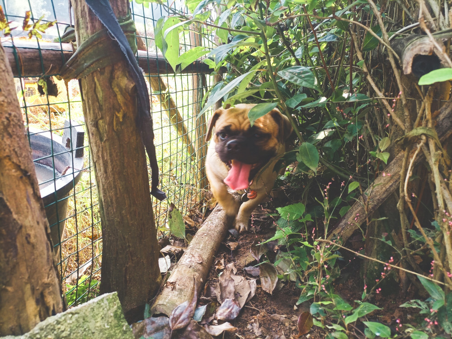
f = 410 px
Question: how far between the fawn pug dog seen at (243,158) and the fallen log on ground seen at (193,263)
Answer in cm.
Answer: About 30.3 centimetres.

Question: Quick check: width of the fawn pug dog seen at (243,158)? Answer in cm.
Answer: 19.3 centimetres

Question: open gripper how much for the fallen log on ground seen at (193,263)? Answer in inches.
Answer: Something like 3.0 inches.

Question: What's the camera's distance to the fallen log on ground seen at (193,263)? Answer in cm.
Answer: Around 98.7 centimetres.

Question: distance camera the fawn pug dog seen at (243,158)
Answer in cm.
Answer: Somewhere near 108.2 centimetres.

